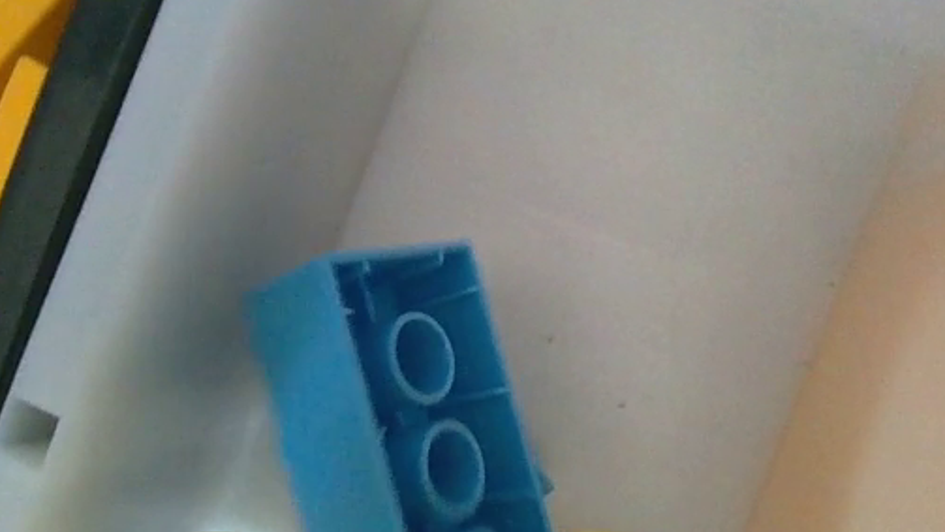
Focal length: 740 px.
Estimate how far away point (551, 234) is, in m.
0.15
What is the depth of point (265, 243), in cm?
12.2
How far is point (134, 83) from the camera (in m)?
0.09
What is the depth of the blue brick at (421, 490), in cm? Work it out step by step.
Actual size ≈ 3.5 cm
Edges: (301, 522), (534, 461)
Size in the image = sqrt((534 - 301)^2 + (522 - 461)^2) = 241 px
Distance = focal length * actual size / size in the image = 740 * 3.5 / 241 = 10.7 cm
